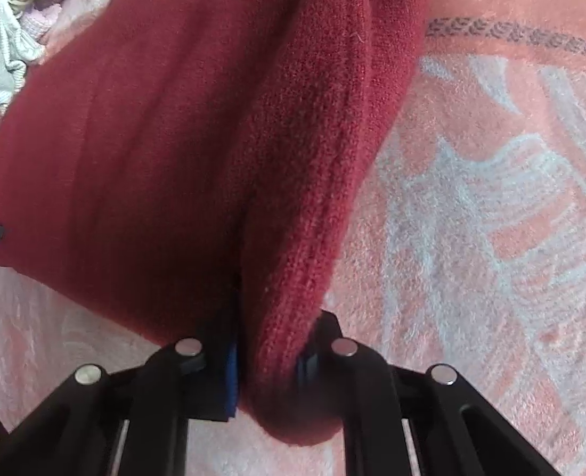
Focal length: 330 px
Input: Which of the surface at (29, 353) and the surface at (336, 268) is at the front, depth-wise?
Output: The surface at (336, 268).
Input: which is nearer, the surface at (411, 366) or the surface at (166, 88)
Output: The surface at (411, 366).
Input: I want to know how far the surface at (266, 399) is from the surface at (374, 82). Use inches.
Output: 5.2 inches.
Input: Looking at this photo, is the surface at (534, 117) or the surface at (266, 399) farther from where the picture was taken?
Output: The surface at (534, 117).
